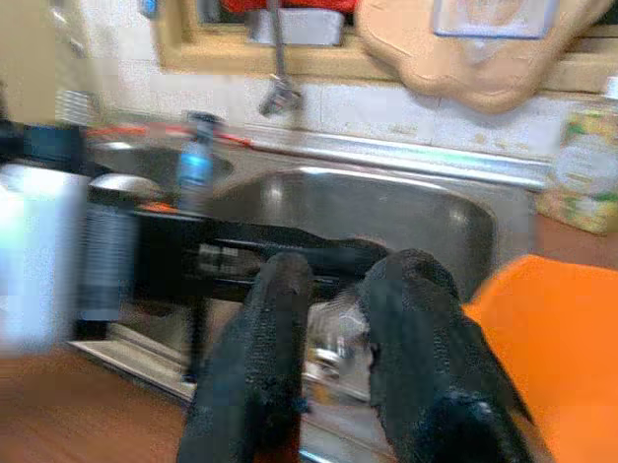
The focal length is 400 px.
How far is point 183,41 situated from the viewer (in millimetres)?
762

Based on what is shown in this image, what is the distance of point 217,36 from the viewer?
746mm

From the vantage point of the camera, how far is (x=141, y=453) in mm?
208

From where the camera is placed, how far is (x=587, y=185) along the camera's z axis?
404mm

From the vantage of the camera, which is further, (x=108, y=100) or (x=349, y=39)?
(x=108, y=100)

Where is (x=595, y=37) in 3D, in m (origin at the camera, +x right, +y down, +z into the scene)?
(0.356, -0.240, 0.490)

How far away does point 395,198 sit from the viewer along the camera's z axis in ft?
1.779

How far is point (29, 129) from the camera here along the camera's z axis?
0.149 metres

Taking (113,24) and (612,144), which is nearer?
(612,144)

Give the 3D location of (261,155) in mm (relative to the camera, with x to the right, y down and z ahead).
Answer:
(-78, -125, 648)

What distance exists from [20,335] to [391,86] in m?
0.578

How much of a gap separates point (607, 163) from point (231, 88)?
0.578 meters

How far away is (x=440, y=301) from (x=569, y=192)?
1.421 feet

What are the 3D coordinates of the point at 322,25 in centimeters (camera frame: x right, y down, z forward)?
(2.2, -32.6, 62.2)

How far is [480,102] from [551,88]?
0.084 m

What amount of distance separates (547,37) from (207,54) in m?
0.544

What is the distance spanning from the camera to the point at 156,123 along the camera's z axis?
31.31 inches

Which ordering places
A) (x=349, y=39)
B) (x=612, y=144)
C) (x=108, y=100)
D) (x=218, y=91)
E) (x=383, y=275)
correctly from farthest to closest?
(x=108, y=100) → (x=218, y=91) → (x=349, y=39) → (x=612, y=144) → (x=383, y=275)

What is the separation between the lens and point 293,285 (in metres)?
0.085

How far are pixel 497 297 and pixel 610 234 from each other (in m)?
0.296

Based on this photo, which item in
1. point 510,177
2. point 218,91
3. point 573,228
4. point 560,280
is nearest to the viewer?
point 560,280

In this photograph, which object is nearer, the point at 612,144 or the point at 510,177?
the point at 612,144

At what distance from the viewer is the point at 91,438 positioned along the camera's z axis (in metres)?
0.216
